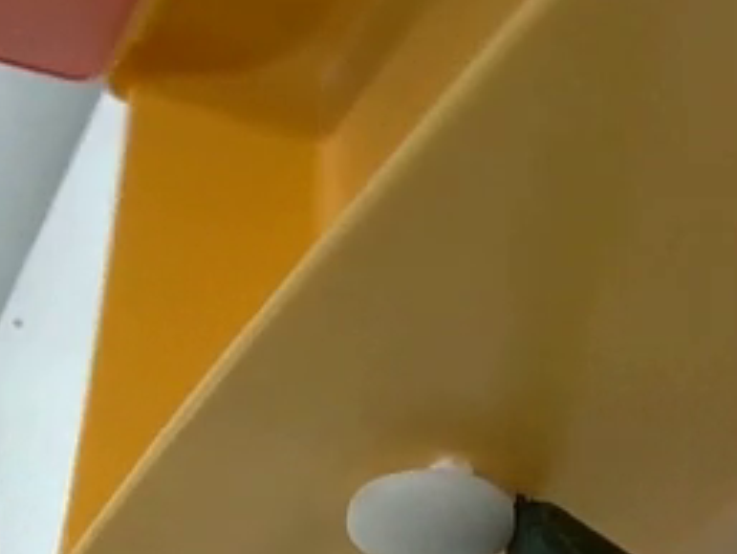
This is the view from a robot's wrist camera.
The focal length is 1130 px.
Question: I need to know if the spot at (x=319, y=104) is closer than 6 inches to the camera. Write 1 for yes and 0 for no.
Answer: 0

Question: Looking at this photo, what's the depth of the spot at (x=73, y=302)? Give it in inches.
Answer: 23.0

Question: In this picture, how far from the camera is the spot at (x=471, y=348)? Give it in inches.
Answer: 5.1

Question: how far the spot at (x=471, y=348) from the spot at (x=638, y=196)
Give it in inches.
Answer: 1.1

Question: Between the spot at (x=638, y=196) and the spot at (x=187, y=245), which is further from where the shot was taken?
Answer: spot at (x=187, y=245)

